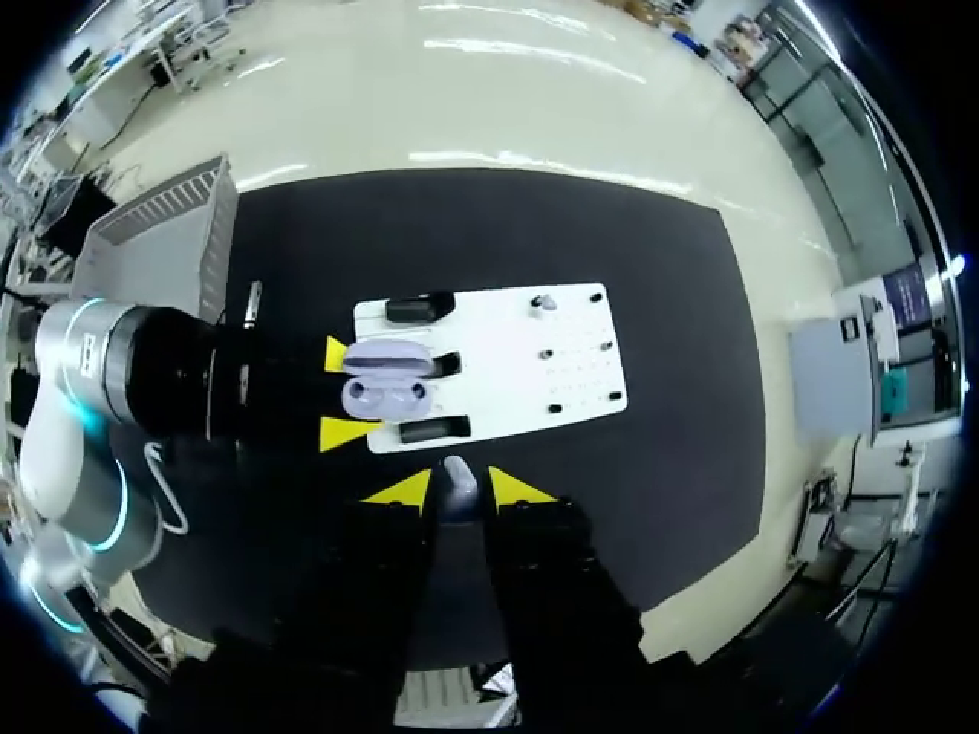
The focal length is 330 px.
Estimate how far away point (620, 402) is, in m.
0.356
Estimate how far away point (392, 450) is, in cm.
30.8
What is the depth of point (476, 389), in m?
0.331
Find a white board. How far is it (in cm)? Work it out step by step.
Pixel: (505, 389)
Opposite edges: (482, 291), (499, 437)
Span in pixels = √((499 − 482)² + (437 − 291)²) = 147 px
True span ≈ 15.7 cm
Distance from the camera = focal length × true span / span in pixels = 330 × 15.7 / 147 = 35.2 cm
